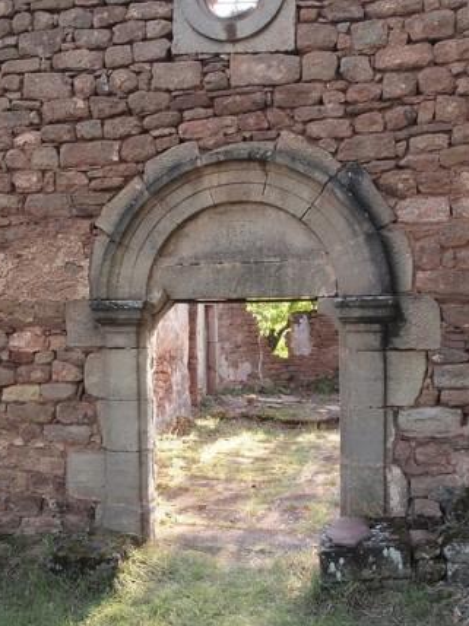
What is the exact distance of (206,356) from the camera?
13.8m

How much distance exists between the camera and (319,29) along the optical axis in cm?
476

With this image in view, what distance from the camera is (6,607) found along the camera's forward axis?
432 centimetres

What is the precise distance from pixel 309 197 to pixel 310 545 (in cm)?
258

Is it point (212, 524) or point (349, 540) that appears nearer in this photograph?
point (349, 540)

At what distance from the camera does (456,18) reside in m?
4.63

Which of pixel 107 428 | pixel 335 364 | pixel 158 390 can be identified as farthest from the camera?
pixel 335 364

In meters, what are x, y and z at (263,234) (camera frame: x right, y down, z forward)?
(0.20, -0.54, 4.96)

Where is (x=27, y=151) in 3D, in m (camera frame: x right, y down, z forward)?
(-1.48, -1.16, 5.09)

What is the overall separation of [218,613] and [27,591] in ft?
4.00

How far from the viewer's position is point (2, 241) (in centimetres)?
515

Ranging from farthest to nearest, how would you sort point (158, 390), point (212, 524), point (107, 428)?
point (158, 390), point (212, 524), point (107, 428)

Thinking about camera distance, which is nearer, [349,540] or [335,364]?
[349,540]

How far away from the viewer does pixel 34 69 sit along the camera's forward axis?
5079 mm

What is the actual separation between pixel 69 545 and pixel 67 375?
1135 millimetres

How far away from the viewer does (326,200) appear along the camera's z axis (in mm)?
4751

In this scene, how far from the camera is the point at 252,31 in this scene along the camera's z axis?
480 centimetres

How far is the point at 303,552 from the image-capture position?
17.1 feet

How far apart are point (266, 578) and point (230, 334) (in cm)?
1096

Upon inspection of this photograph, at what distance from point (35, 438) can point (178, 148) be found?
2284 millimetres

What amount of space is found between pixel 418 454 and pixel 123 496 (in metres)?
2.00

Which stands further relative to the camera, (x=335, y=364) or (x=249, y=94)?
(x=335, y=364)

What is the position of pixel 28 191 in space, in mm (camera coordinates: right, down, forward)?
(-1472, -867, 5095)
